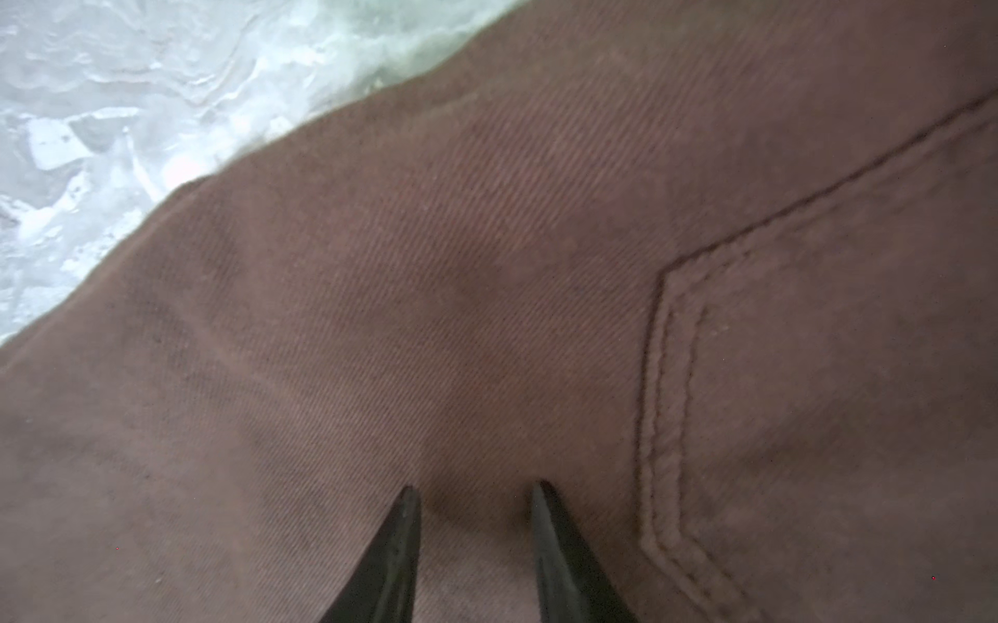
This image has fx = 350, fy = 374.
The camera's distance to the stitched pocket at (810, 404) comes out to 0.081 m.
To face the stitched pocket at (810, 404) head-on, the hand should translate 0.079 m right and 0.032 m up.
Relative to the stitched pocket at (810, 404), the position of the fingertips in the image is lower.
